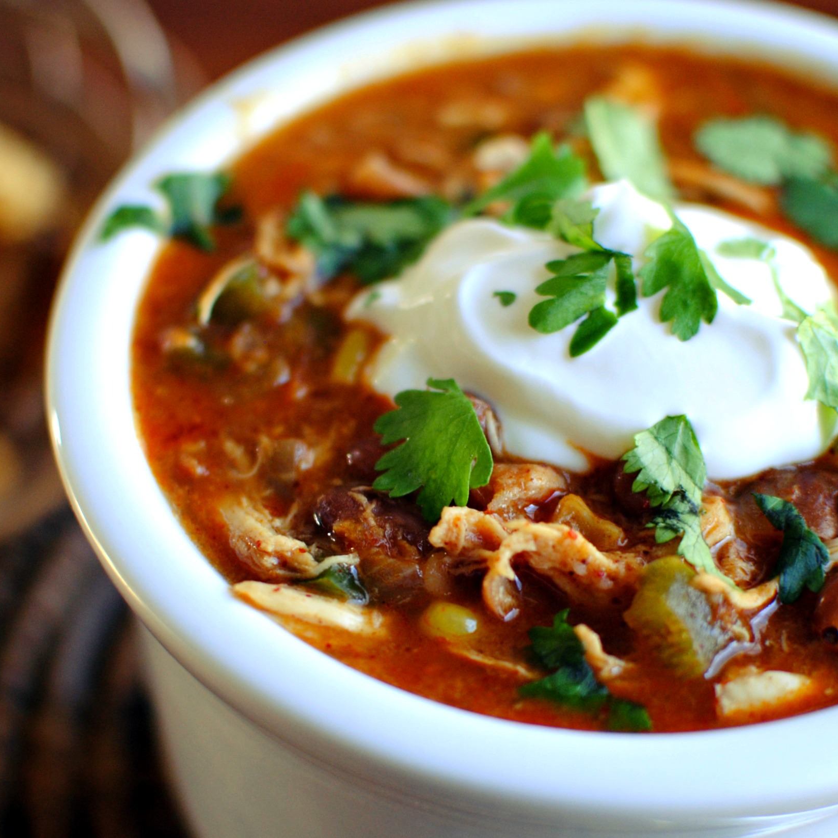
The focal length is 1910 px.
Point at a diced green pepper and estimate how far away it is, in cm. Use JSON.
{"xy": [675, 617], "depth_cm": 19.0}
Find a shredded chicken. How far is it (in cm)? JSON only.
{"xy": [537, 556], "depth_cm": 19.6}
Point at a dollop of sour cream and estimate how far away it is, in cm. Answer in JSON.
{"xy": [627, 359], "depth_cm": 20.8}
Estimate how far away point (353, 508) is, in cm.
20.3
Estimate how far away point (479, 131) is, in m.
0.261
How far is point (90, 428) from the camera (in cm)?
20.7
